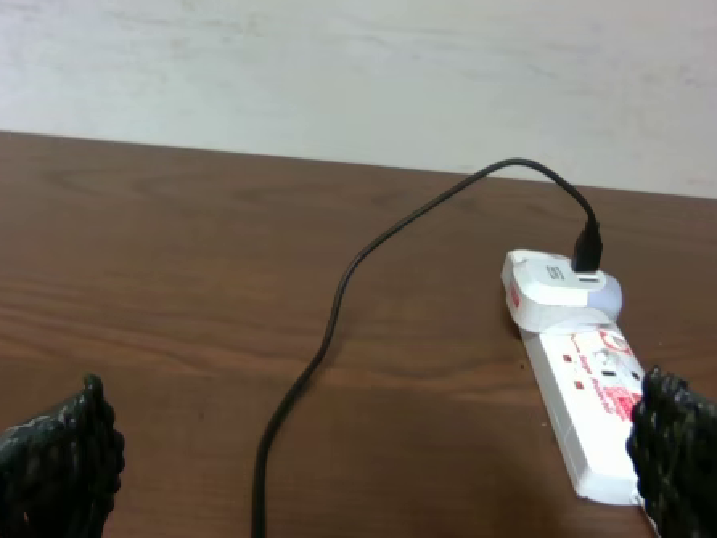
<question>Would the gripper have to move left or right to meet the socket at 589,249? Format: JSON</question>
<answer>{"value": "right"}</answer>
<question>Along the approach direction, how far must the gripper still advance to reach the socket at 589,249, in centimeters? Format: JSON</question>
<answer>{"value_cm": 23.9}</answer>
